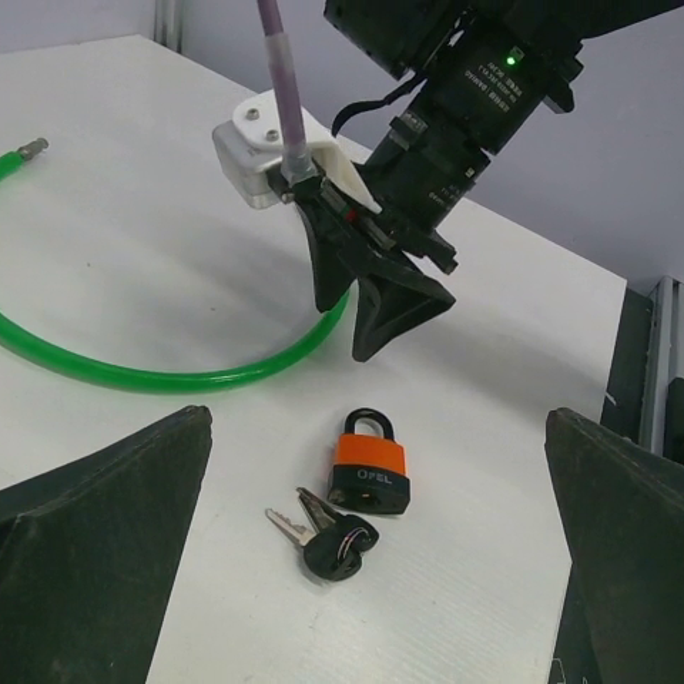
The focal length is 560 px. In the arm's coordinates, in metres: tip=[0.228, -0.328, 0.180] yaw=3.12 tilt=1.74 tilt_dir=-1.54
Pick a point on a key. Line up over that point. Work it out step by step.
Key: pixel (362, 535)
Where the gripper would land: (269, 655)
Error right in the picture ≈ 0.037 m
Error up in the picture ≈ 0.058 m
Picture right, in the arm's axes = (cos(yaw), sin(yaw)) = (cos(3.12), sin(3.12)) = (-1.000, 0.022)
Picture up, in the arm's axes = (-sin(yaw), cos(yaw)) = (-0.022, -1.000)
Move = error right · picture right + error up · picture up = 0.037 · (-1.000, 0.022) + 0.058 · (-0.022, -1.000) = (-0.038, -0.057) m
Target = tip + move = (0.228, -0.328) + (-0.038, -0.057) = (0.190, -0.385) m
Length of the move = √((-0.038)² + (-0.057)²) = 0.069 m
Lined up already (within 0.02 m)? 0.069 ≥ 0.02, so no
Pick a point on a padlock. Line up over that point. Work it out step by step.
Padlock: pixel (368, 480)
Where the gripper would land: (269, 655)
Error right in the picture ≈ 0.036 m
Error up in the picture ≈ 0.086 m
Picture right, in the arm's axes = (cos(yaw), sin(yaw)) = (cos(3.12), sin(3.12)) = (-1.000, 0.022)
Picture up, in the arm's axes = (-sin(yaw), cos(yaw)) = (-0.022, -1.000)
Move = error right · picture right + error up · picture up = 0.036 · (-1.000, 0.022) + 0.086 · (-0.022, -1.000) = (-0.038, -0.085) m
Target = tip + move = (0.228, -0.328) + (-0.038, -0.085) = (0.190, -0.413) m
Length of the move = √((-0.038)² + (-0.085)²) = 0.093 m
Lined up already (within 0.02 m)? 0.093 ≥ 0.02, so no
